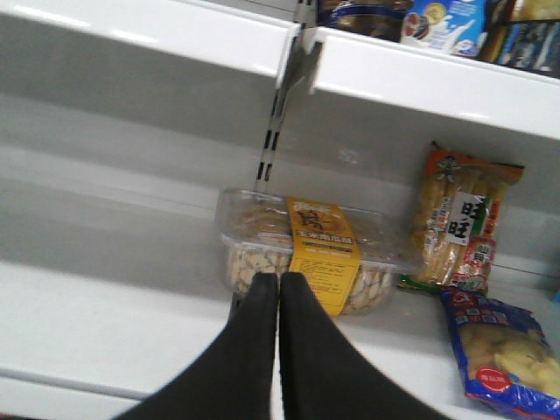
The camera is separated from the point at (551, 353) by 0.455m.
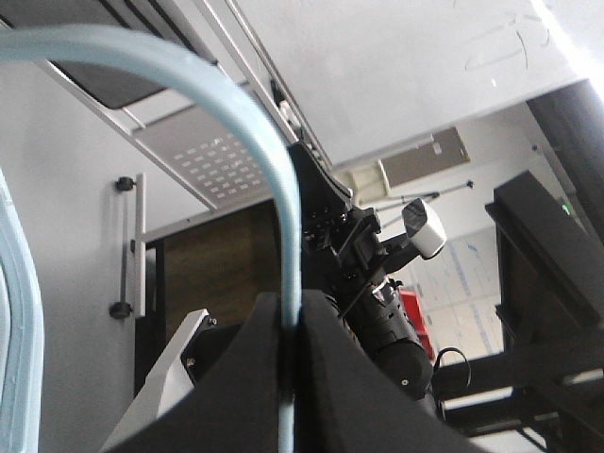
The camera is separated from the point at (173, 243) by 1.544m.
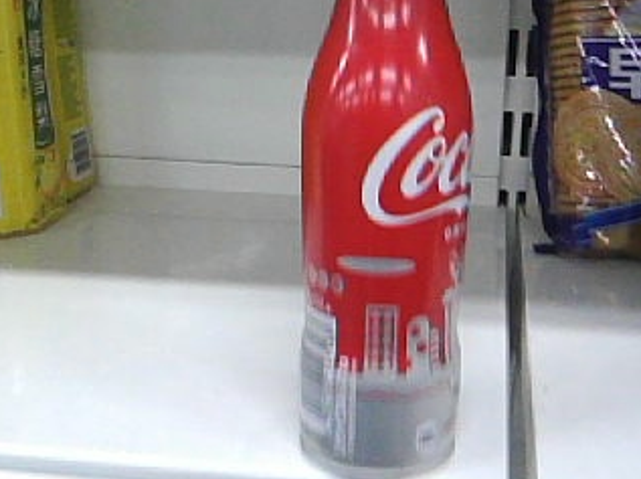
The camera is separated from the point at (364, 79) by 0.275m.
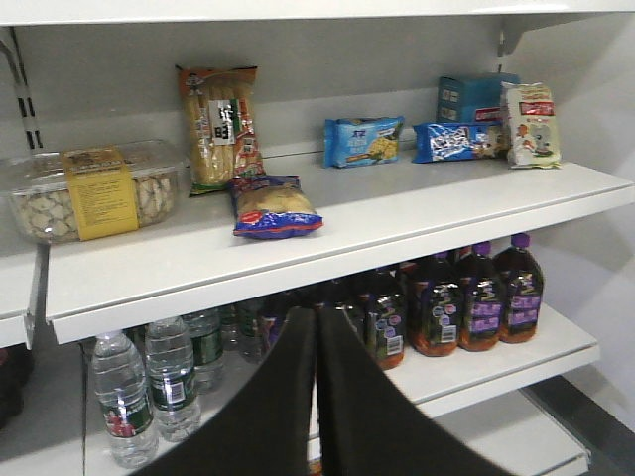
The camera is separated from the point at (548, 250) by 1.226m.
